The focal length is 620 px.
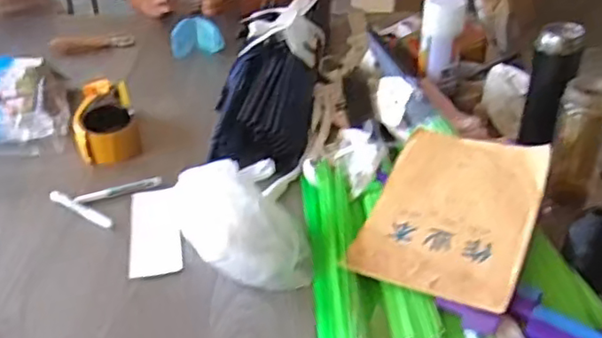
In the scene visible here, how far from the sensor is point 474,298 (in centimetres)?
65.5

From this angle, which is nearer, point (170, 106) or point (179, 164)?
point (179, 164)

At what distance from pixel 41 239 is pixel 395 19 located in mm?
910

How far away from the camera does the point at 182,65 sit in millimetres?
1271

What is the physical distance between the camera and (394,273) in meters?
0.70

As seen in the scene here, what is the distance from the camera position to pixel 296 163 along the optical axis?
941 mm

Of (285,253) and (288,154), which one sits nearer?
(285,253)

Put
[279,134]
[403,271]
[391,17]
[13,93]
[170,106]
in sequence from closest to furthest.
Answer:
[403,271] → [279,134] → [13,93] → [170,106] → [391,17]

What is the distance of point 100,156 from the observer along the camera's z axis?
954 mm

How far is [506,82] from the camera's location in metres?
1.04

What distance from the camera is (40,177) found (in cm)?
92.9

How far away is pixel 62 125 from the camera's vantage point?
38.88 inches

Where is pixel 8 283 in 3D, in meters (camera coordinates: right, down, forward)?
(-0.354, 0.138, 0.757)

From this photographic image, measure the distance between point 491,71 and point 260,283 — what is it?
0.59 m

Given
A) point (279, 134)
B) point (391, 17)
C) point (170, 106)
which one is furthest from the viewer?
point (391, 17)

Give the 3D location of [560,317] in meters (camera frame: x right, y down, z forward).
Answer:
(0.271, 0.154, 0.653)

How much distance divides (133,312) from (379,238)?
0.981ft

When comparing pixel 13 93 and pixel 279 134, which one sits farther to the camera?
pixel 13 93

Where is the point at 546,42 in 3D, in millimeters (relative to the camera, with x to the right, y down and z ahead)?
(332, -171, 837)

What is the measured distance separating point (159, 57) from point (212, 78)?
0.402 feet

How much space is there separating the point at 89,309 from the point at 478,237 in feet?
1.50

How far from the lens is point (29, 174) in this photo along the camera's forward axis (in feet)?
3.08

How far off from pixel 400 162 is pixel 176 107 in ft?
1.68
